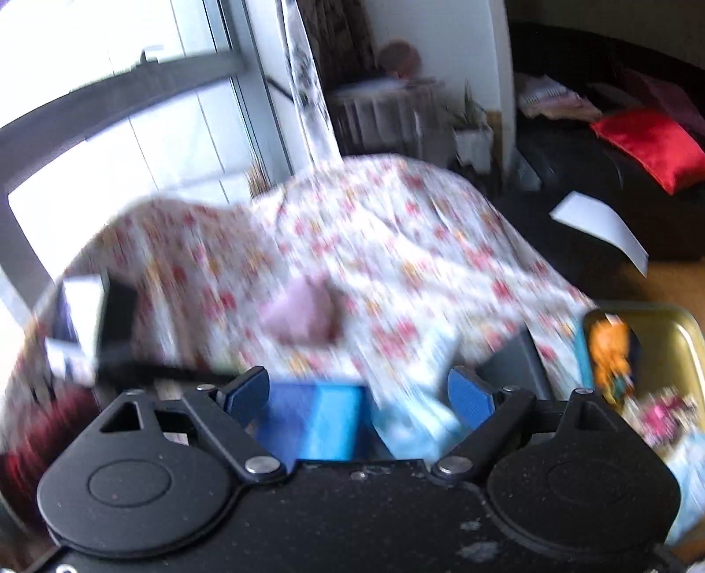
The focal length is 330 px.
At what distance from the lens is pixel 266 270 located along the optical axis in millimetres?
490

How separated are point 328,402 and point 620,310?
14.03 inches

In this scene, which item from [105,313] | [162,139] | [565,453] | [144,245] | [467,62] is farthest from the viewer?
[162,139]

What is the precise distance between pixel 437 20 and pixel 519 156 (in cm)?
53.1

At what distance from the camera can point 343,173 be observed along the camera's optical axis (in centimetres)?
64.6

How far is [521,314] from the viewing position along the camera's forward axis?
1.146 ft

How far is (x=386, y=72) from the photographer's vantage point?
863 mm

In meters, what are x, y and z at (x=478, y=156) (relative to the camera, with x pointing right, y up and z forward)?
(0.370, 0.424, 0.928)

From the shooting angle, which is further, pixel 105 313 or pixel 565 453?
pixel 105 313

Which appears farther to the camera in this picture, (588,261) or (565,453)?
(588,261)

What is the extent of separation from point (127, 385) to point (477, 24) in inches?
47.02

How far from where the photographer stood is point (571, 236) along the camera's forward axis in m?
0.578

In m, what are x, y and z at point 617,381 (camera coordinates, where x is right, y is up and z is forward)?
(0.254, -0.090, 0.243)

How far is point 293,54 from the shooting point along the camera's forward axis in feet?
2.380

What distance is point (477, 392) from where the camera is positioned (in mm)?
98

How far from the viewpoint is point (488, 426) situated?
0.227ft

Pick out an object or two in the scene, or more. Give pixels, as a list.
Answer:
- gold tray [681, 326]

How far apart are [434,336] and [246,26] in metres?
1.287
